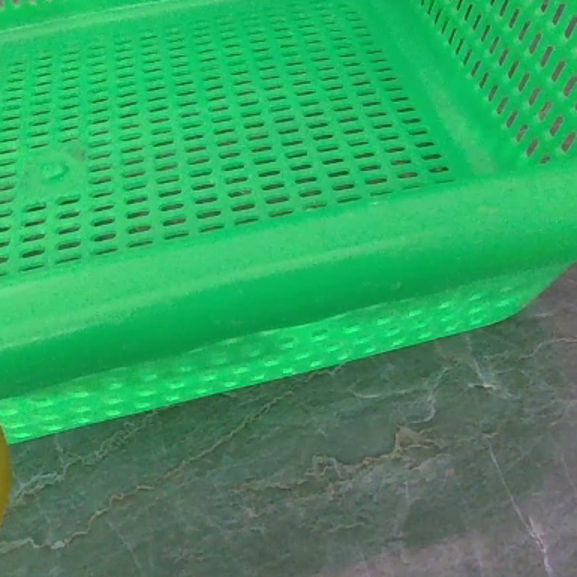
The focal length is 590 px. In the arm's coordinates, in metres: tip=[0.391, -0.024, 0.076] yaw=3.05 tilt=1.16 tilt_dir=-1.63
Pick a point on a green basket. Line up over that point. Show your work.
Green basket: pixel (264, 246)
Going straight down, the gripper lands at: (300, 444)
Gap right in the image ~ -0.002 m
Gap up in the image ~ 0.010 m
Image right, in the arm's axes = (cos(yaw), sin(yaw)) = (cos(3.05), sin(3.05)) = (-0.996, 0.091)
Image up, in the arm's axes = (-sin(yaw), cos(yaw)) = (-0.091, -0.996)
Move = gap right * image right + gap up * image up = -0.002 * (-0.996, 0.091) + 0.010 * (-0.091, -0.996) = (0.001, -0.010) m
New position = tip + move = (0.391, -0.024) + (0.001, -0.010) = (0.392, -0.034) m
Distance to move = sqrt(0.001**2 + (-0.010)**2) = 0.010 m
Lined up to begin with (within 0.02 m)? 0.010 < 0.02, so yes
